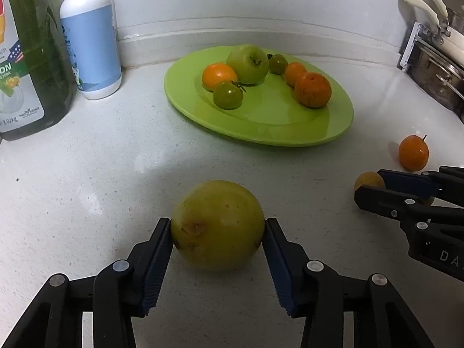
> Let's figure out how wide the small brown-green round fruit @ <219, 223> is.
Around 1.6 in, I'd say.
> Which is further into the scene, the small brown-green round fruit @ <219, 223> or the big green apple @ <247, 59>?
The big green apple is farther.
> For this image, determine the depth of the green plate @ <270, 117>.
Somewhere near 8.7 in.
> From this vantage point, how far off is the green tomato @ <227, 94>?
Roughly 8.3 in from the viewpoint.
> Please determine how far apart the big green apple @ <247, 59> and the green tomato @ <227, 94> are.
Estimated: 2.3 in.
